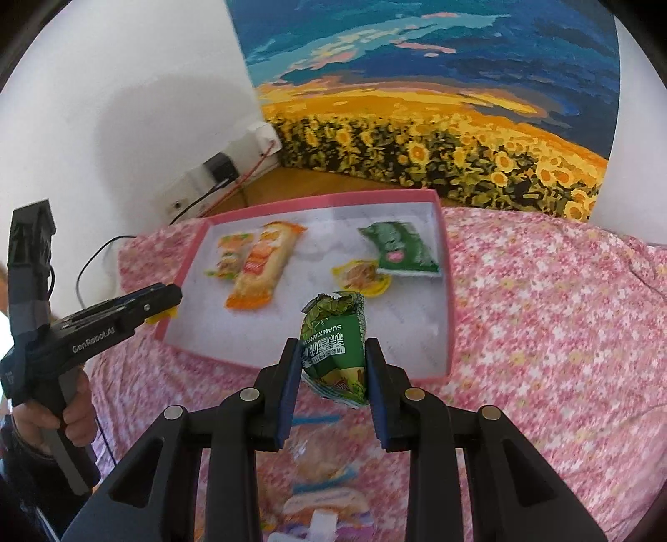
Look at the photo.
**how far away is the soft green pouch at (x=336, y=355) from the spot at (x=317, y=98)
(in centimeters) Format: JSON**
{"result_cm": 33.5}

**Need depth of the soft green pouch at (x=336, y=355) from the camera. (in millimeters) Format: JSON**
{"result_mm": 105}

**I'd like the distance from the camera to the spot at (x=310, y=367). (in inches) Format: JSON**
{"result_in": 4.3}

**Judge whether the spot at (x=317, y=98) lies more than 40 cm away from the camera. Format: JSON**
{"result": false}

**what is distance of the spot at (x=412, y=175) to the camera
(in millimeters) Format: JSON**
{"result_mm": 300}

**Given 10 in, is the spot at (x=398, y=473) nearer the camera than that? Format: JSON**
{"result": true}

